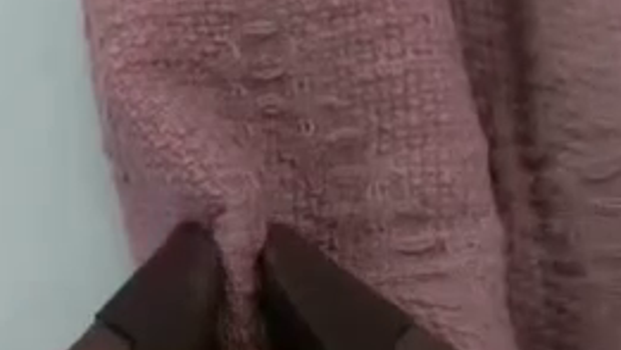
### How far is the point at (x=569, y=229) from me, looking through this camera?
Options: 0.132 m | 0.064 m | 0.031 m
0.132 m

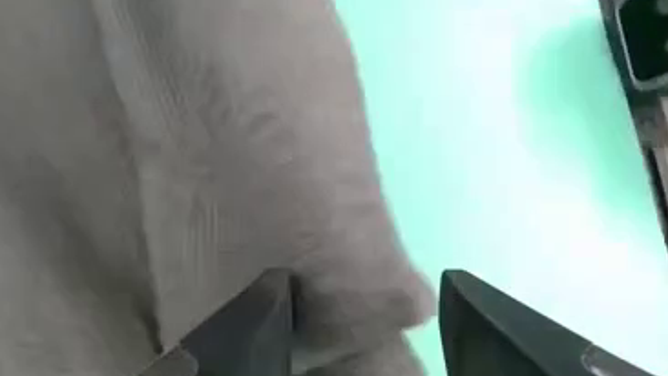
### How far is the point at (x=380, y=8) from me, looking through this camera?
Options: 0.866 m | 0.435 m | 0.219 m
0.219 m

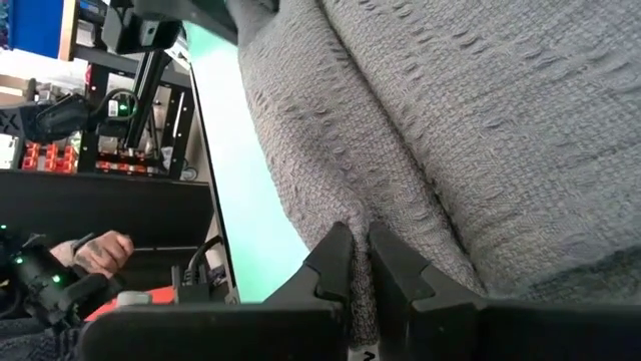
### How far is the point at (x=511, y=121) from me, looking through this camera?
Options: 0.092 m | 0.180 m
0.092 m

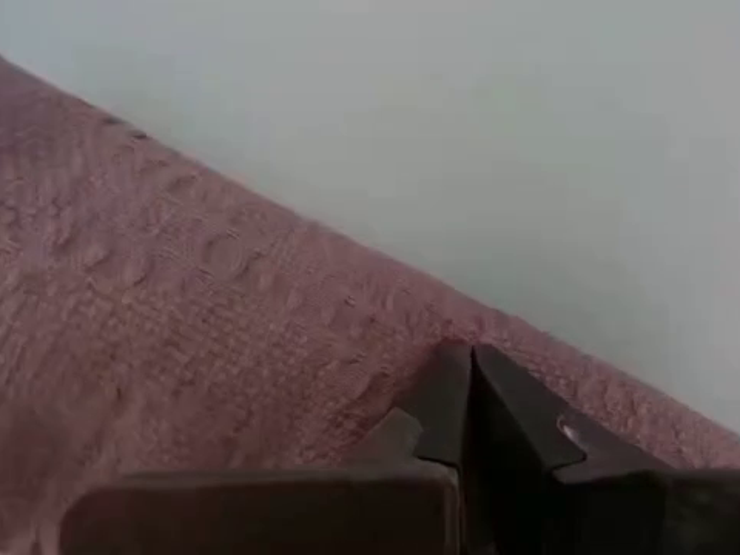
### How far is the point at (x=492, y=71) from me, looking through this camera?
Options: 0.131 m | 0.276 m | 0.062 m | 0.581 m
0.131 m

